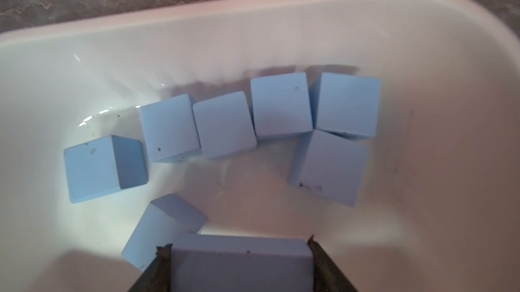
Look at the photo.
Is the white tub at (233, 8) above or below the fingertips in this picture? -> Above.
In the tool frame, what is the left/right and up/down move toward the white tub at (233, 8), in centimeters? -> Left 0.2 cm / up 9.6 cm.
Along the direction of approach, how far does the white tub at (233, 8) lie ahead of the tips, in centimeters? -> Approx. 2.9 cm.
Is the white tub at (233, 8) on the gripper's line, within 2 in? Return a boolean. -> False
